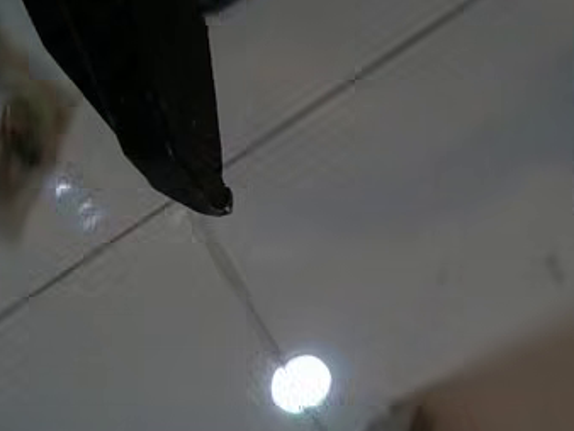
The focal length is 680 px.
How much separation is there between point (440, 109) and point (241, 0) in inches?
8.62

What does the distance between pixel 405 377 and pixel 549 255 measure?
181mm

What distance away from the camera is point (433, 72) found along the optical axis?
25.06 inches

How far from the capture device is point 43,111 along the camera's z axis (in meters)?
0.713

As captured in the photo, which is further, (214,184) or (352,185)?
(352,185)

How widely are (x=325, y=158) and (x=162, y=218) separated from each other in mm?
175

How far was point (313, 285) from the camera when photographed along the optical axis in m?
0.660

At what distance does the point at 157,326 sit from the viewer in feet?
2.284

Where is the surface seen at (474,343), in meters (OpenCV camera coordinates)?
(0.179, 0.123, 0.621)

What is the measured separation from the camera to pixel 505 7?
62.3 cm

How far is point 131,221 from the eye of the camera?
2.296 ft

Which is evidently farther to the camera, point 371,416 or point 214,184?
point 371,416

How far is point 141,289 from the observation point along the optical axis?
699mm

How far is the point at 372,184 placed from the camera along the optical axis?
2.124 ft

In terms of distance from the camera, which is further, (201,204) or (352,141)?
(352,141)

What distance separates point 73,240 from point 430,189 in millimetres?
366

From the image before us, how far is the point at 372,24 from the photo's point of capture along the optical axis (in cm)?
65.0

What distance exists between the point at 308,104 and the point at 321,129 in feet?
0.092

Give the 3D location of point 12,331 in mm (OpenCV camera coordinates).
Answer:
(-290, 125, 736)

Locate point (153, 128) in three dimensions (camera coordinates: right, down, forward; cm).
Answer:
(-1.6, -1.1, 8.6)

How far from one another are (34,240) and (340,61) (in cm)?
36.3
